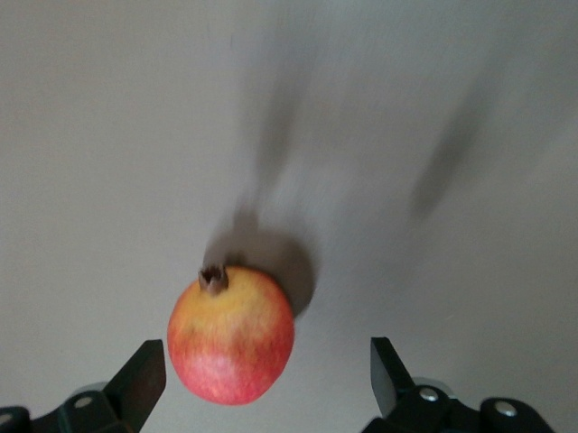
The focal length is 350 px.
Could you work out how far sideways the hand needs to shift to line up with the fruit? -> Laterally, the fruit lies away from the gripper tips by 19 mm left.
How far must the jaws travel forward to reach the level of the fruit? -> The remaining forward travel before the fingers are even with the fruit is 13 mm.
